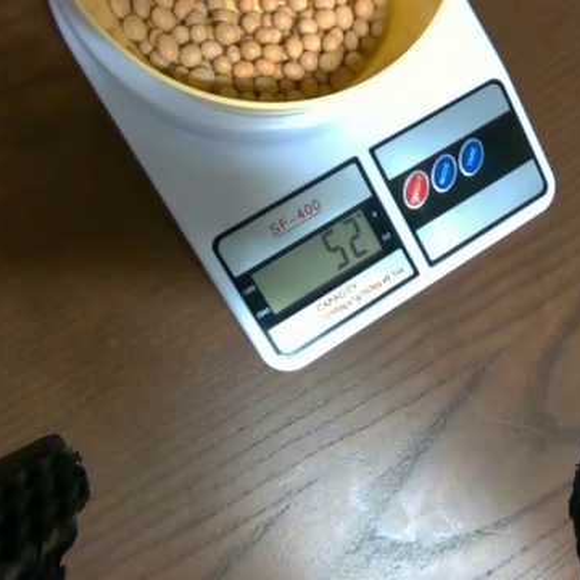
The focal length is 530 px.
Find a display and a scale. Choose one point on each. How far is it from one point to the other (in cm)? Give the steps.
Display: at (342, 247), depth: about 21.2 cm
Scale: at (335, 203), depth: about 21.0 cm
Gap in the image plane: about 1.7 cm
Depth gap = 21.2 - 21.0 = 0.2 cm
Total distance = sqrt(gap in the image plane^2 + depth gap^2) = sqrt(1.7^2 + 0.2^2) = 1.7 cm
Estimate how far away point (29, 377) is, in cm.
20.6
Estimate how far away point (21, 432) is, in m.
0.205
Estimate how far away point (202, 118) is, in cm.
19.3
